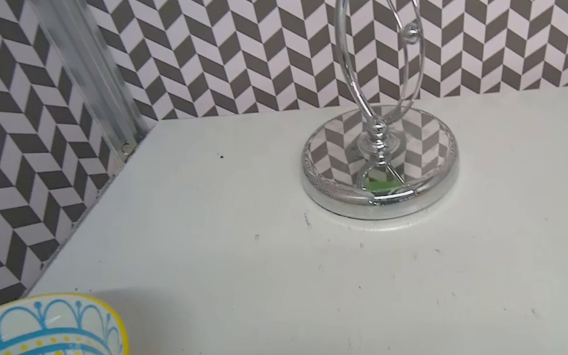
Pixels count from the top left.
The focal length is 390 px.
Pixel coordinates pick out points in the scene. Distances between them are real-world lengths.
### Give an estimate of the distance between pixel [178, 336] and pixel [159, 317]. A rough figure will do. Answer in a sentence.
The distance separating pixel [178, 336] and pixel [159, 317] is roughly 23 millimetres.

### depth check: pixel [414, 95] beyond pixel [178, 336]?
Yes.

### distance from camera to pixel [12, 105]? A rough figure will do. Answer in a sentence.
The estimated depth of pixel [12, 105] from the camera is 428 millimetres.

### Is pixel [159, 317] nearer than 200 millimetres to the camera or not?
No.

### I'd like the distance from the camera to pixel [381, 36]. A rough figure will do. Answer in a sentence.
Looking through the camera, pixel [381, 36] is about 418 millimetres away.

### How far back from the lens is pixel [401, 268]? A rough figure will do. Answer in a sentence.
Seen from the camera, pixel [401, 268] lies at a depth of 276 millimetres.

